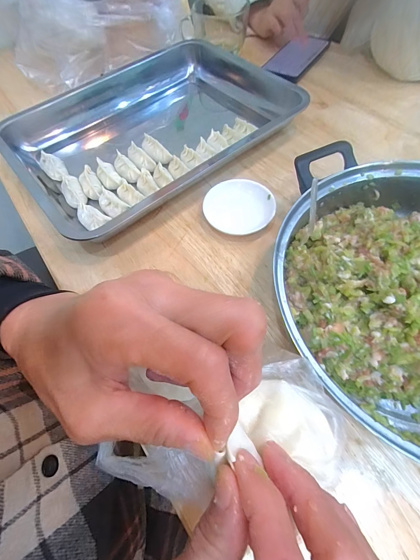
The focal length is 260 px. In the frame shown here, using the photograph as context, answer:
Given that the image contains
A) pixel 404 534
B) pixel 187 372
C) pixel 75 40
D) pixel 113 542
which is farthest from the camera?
pixel 75 40

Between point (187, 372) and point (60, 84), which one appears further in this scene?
point (60, 84)

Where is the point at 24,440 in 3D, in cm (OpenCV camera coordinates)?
(-14.2, 12.3, 19.9)

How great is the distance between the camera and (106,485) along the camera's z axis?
230 millimetres

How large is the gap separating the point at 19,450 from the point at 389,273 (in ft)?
1.04

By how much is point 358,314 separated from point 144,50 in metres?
0.55

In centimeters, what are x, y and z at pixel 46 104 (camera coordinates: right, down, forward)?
(-25.0, -26.9, 39.7)

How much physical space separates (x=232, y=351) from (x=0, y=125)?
0.47 metres

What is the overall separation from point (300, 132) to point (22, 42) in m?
0.50

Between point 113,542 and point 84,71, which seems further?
point 84,71

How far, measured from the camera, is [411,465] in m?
0.21

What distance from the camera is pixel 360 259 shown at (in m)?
0.23

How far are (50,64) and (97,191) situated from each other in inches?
12.56

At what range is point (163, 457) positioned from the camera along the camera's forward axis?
157 millimetres

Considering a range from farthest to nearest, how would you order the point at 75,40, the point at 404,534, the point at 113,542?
the point at 75,40
the point at 113,542
the point at 404,534

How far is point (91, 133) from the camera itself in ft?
1.51

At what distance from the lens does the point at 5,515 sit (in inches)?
6.40

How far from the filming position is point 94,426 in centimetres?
11.0

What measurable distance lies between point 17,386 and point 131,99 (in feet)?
1.51

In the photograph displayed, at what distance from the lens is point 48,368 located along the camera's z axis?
12.0 cm

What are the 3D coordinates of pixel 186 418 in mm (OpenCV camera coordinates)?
(-10, 62, 116)

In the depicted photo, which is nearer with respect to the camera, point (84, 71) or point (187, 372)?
point (187, 372)

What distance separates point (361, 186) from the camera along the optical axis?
0.28 metres
